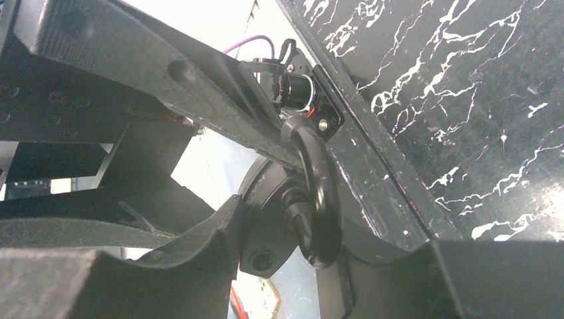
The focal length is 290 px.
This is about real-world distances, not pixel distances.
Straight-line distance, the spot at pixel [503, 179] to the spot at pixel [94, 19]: 0.34 metres.
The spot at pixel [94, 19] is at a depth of 0.09 metres.
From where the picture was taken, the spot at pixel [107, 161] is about 0.14 metres away.
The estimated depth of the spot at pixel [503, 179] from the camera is 0.28 metres.
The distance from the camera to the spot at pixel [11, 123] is 0.10 metres.
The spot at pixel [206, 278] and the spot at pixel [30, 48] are 0.08 metres apart.
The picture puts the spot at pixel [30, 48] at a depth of 0.08 metres.
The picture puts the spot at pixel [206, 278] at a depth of 0.07 metres.
